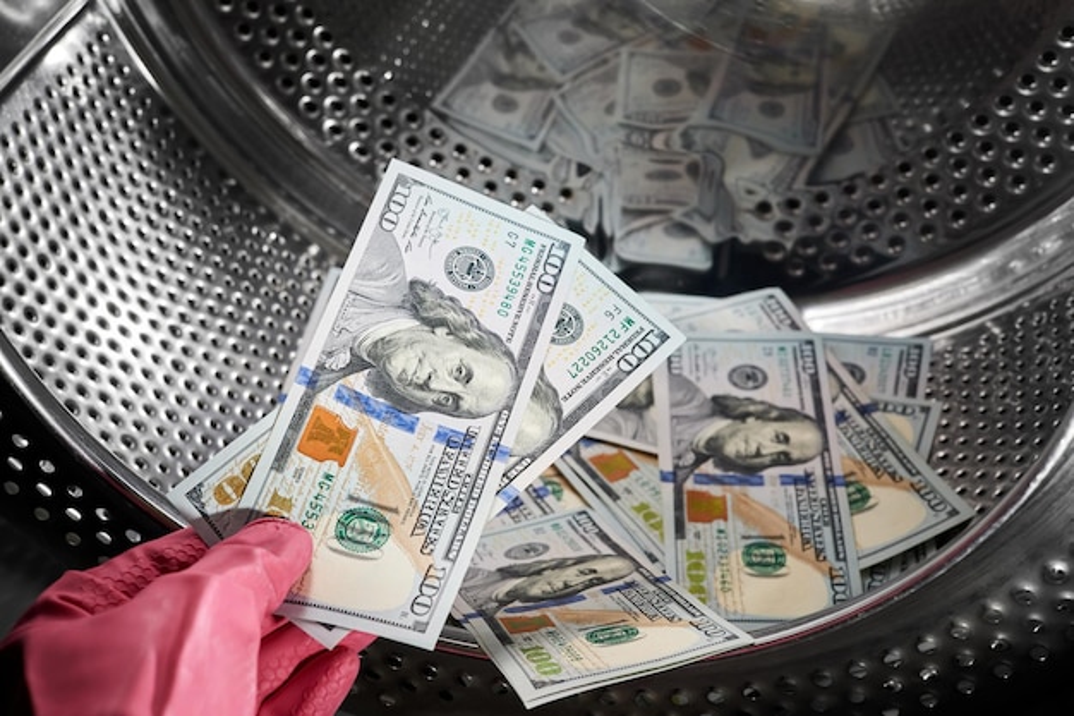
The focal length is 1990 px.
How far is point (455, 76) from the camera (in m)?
0.767
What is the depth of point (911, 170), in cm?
75.3
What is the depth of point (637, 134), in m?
0.767
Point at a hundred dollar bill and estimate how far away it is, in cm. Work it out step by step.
Location: (412, 402)
Endpoints: (340, 625), (477, 196)
Apparent span = √((477 - 340)² + (625 - 196)²) = 450 px
Actual span ≈ 15.0 cm
Depth = focal length × actual span / apparent span = 1990 × 15.0 / 450 = 66.3 cm
